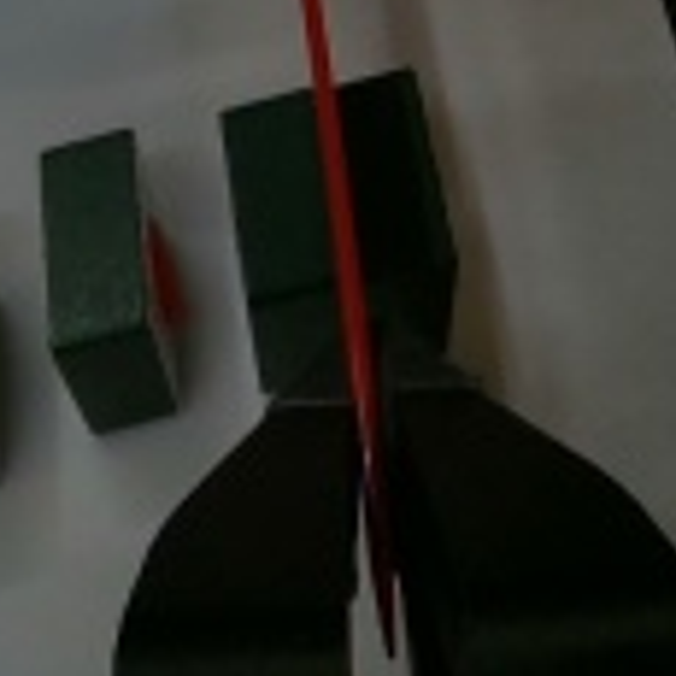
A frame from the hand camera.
> Estimate the distance that separates the spot at (61, 196) and the spot at (273, 496). Report lengths in centimetres. Say it as you would aloud.
nine centimetres
> The spot at (273, 496) and the spot at (596, 361): which one is nearer to the camera?
the spot at (273, 496)
> distance camera the spot at (579, 326)
Report lengths in centimetres. Say it as you would aloud.
nineteen centimetres
> Give me the depth of the spot at (38, 555). Report lengths in centimetres. Say it as you would aloud.
eighteen centimetres
